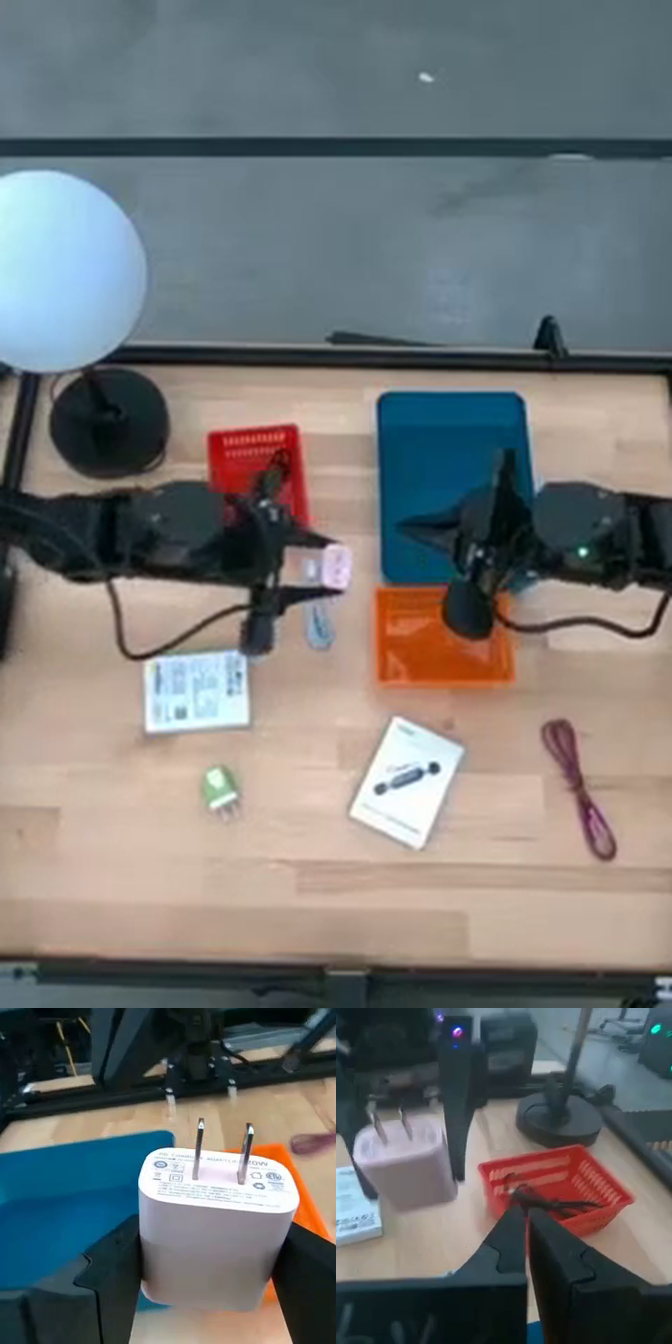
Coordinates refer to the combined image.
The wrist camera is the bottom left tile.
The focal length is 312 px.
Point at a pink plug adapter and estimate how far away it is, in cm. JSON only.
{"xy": [216, 1224], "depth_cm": 8.2}
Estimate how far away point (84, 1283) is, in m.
0.060
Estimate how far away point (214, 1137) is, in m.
0.445
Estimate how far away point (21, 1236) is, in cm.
35.1
